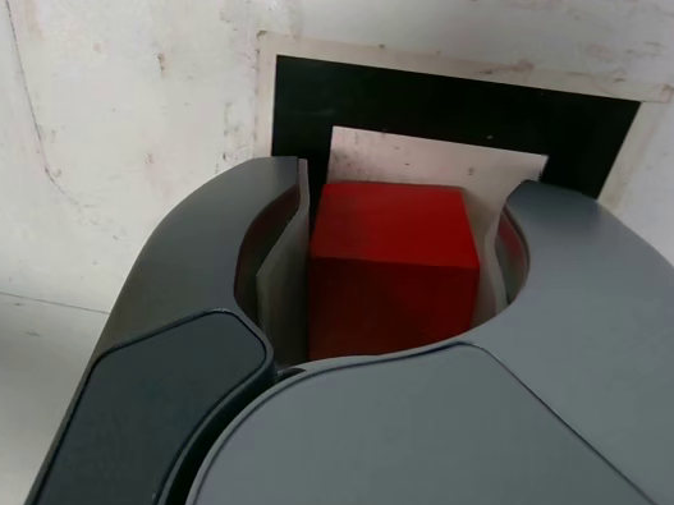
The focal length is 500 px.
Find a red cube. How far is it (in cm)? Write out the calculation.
Pixel: (393, 253)
Edges: (310, 270), (478, 270)
Apparent size = 478 − 310 = 168 px
Physical size ≈ 3.8 cm
Distance = focal length × physical size ÷ apparent size = 500 × 3.8 ÷ 168 = 11.3 cm
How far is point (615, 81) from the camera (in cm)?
12.5
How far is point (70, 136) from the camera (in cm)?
16.2
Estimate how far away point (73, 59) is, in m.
0.147
